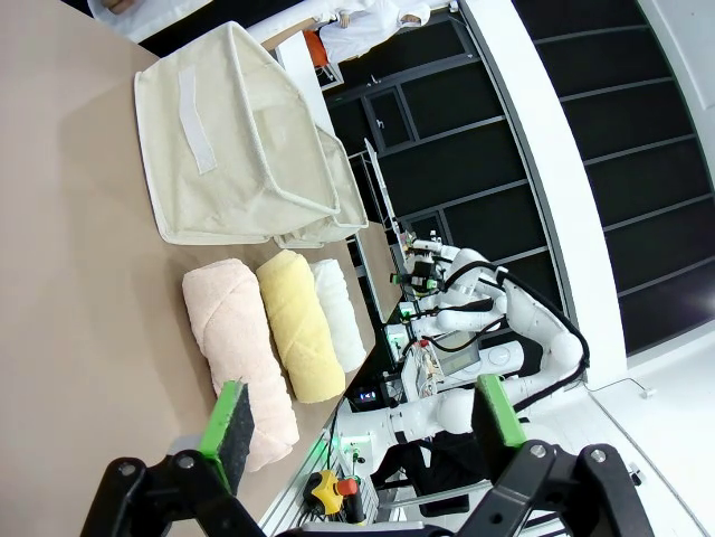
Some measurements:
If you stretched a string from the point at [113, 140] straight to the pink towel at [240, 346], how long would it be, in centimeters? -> roughly 24.5 centimeters
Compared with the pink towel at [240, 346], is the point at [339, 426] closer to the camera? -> no
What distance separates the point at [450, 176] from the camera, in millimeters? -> roughly 4073 millimeters
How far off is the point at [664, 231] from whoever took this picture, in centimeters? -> roughly 344.4 centimeters
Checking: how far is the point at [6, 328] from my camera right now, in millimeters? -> roughly 190 millimeters
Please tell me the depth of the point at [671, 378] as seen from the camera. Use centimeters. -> roughly 302.2 centimeters
